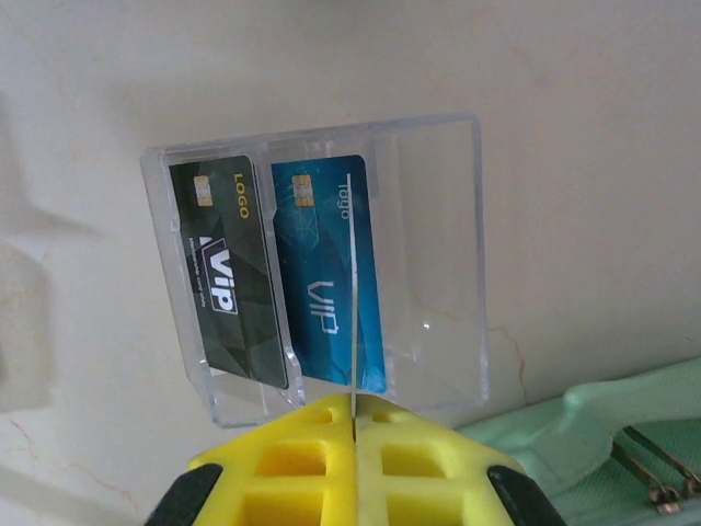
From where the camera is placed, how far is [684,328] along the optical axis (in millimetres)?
240

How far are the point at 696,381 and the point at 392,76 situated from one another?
0.20 meters

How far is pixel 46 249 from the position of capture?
6.94 inches

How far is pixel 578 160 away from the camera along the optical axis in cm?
20.7

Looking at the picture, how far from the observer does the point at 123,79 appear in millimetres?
167

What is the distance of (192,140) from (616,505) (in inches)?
8.66

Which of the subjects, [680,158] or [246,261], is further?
[680,158]

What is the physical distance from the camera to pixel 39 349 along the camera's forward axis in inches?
7.26

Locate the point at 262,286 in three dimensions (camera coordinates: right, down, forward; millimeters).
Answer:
(-30, 8, 152)

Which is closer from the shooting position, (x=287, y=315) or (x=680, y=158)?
(x=287, y=315)

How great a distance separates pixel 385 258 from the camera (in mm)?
201

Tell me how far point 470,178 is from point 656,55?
0.11 meters

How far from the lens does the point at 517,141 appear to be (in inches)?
7.86

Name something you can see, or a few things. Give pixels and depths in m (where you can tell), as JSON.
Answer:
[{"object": "clear box", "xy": [437, 253]}, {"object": "card", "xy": [319, 263], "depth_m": 0.155}]

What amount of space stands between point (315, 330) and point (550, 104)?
0.15 meters

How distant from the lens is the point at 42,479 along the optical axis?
198 mm

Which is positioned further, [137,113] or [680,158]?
[680,158]

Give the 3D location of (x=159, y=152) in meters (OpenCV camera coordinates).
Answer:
(-0.077, -0.045, 0.174)
